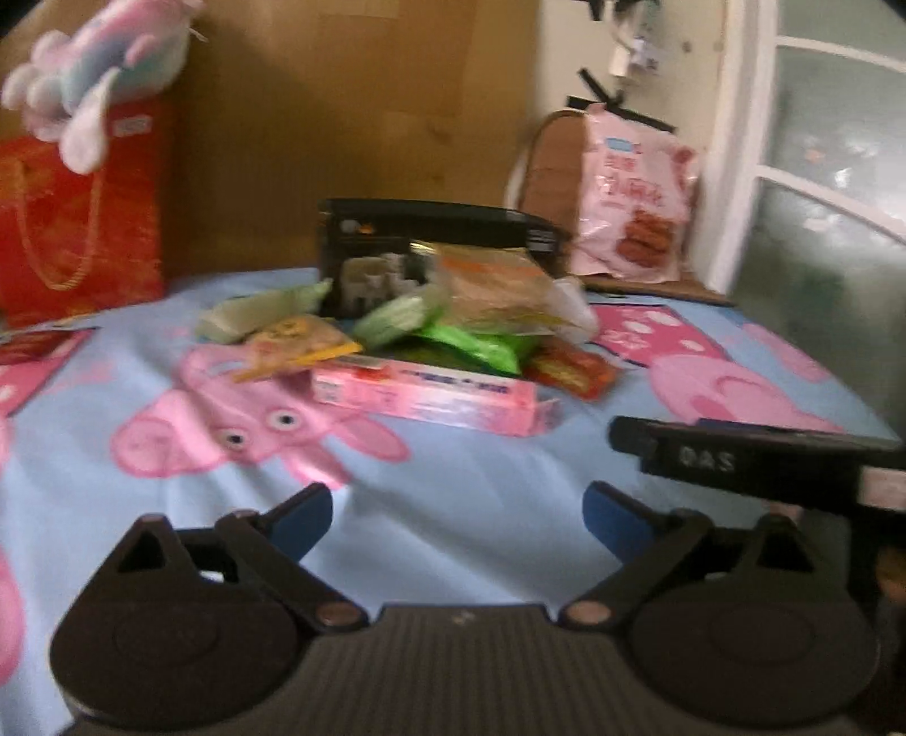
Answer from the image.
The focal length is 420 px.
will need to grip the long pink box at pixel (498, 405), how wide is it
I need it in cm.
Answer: roughly 2.8 centimetres
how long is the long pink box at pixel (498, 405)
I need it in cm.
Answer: roughly 12.5 centimetres
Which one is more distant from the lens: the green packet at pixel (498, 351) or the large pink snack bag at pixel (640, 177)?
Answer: the large pink snack bag
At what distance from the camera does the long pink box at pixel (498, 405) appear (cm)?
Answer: roughly 20.5 centimetres
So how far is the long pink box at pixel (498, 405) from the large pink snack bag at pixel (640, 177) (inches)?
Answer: roughly 16.5 inches
